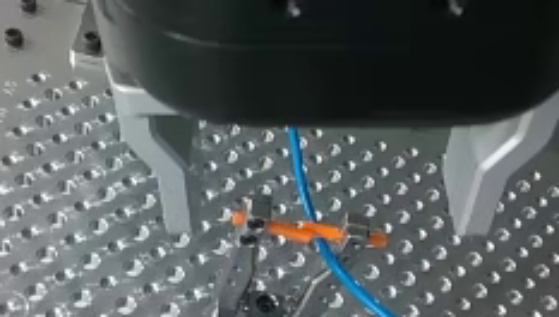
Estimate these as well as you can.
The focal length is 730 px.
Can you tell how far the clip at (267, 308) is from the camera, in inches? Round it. approx. 8 in
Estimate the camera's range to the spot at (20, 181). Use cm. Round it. approx. 36 cm
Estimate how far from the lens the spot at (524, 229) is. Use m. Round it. approx. 0.42 m
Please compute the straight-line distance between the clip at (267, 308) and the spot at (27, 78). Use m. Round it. approx. 0.25 m
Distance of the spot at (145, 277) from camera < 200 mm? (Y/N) N
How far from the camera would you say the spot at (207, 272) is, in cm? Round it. approx. 35 cm
